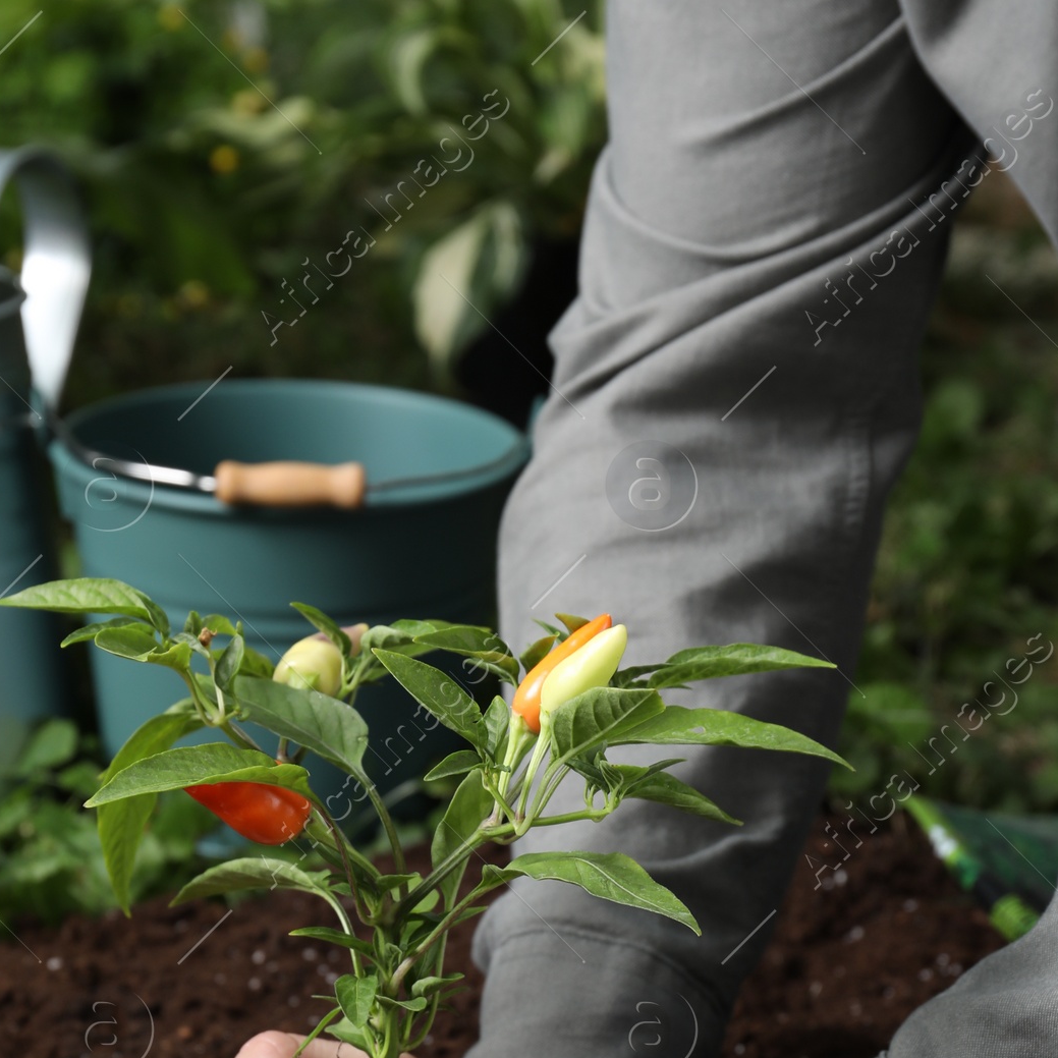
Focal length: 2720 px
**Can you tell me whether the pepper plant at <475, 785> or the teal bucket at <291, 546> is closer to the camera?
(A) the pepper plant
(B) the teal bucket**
A

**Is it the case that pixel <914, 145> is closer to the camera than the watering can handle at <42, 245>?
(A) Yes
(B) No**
A

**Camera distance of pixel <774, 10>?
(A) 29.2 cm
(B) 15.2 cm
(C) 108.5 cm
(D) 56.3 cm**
C

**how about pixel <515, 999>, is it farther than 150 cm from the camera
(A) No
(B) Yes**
A

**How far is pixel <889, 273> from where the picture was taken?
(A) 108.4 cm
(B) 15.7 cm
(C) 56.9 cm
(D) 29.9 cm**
A

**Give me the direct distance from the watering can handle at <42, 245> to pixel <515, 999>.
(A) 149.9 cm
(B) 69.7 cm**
B

